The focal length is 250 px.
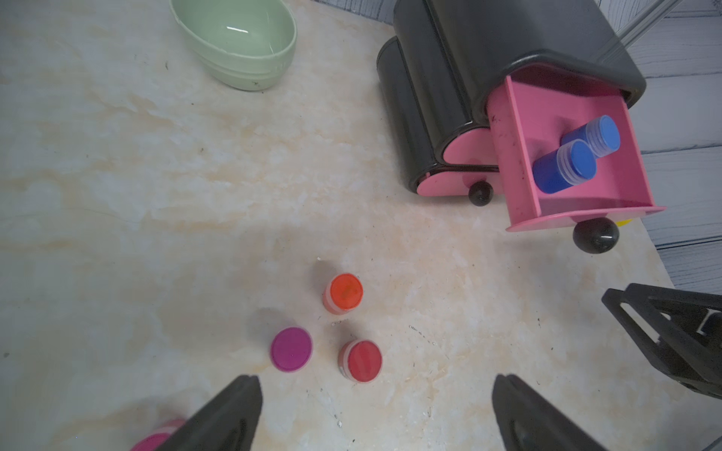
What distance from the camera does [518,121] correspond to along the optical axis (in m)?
0.189

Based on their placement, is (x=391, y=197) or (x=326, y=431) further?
(x=391, y=197)

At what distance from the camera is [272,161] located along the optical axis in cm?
27.3

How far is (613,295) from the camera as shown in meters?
0.255

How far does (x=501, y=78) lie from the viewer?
0.201 m

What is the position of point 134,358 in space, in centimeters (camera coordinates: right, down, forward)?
(-17.2, 8.3, 18.4)

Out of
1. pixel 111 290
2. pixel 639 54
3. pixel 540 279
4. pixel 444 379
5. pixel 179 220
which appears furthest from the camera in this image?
pixel 639 54

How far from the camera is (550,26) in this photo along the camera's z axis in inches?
7.80

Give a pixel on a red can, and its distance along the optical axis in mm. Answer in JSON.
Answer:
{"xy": [361, 360], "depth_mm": 209}

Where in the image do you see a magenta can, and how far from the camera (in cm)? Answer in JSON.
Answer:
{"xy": [291, 348], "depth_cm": 19.5}

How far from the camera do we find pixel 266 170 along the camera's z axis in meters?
0.266

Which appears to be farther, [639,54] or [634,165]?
[639,54]

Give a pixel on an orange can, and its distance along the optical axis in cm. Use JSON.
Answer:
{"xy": [343, 292], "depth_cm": 22.3}

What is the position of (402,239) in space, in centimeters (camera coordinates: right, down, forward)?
(4.1, 0.3, 29.7)

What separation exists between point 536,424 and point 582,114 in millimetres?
310

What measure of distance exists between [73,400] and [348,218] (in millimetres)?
240

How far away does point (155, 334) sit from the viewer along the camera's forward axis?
193 mm

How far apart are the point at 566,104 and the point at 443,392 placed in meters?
0.298

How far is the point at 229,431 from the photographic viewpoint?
74mm

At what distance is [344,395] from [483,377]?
156 millimetres
